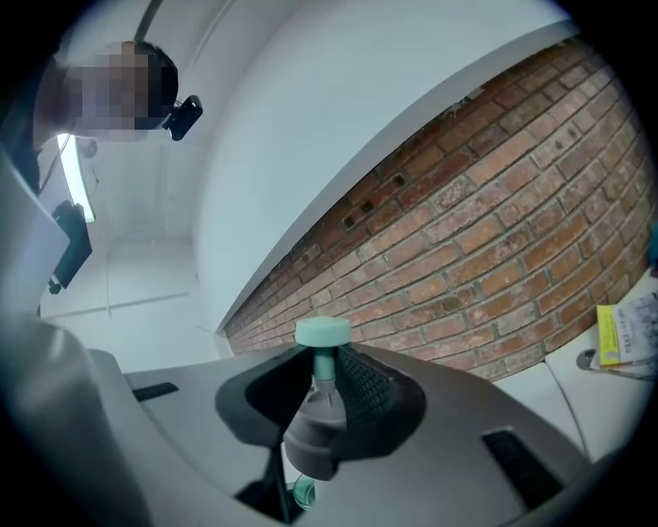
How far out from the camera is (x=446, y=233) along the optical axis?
316 millimetres

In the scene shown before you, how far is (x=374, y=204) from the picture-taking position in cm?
42.6

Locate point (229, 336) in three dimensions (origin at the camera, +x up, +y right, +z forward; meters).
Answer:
(-0.885, -1.234, 1.729)

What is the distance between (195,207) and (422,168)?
265.0 centimetres

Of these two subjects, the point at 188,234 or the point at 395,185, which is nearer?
the point at 395,185

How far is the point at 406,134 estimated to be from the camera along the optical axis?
278mm

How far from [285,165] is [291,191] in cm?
10.7

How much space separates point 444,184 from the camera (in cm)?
30.0

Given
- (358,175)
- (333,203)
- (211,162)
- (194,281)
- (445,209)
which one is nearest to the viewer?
(445,209)

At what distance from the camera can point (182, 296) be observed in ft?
5.862

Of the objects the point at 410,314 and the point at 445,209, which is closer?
the point at 445,209

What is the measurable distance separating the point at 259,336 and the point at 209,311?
1165 millimetres

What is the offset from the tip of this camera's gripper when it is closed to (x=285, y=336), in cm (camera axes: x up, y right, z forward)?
(-33.2, -21.7, 71.1)

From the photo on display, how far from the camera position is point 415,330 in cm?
38.5

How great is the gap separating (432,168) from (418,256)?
0.235 metres

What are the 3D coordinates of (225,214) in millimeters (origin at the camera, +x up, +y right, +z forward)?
(331, -621, 844)

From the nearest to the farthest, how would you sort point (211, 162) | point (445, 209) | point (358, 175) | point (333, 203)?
point (445, 209) < point (358, 175) < point (333, 203) < point (211, 162)

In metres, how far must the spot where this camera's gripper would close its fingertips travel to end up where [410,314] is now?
0.386

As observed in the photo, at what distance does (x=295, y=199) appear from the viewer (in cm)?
42.8

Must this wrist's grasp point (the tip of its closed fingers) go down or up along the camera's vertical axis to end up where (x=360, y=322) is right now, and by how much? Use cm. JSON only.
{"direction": "down", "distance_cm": 13.4}

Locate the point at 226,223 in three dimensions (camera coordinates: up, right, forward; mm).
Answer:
(268, -603, 839)

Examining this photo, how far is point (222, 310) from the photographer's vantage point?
3.792 ft

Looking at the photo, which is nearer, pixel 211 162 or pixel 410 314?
pixel 410 314

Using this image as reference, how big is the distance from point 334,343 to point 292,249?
0.623 metres

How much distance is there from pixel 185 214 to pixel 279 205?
7.857ft

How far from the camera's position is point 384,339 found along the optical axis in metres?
0.450

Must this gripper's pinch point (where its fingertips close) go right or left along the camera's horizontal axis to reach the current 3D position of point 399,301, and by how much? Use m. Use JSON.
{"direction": "right", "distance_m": 0.218}
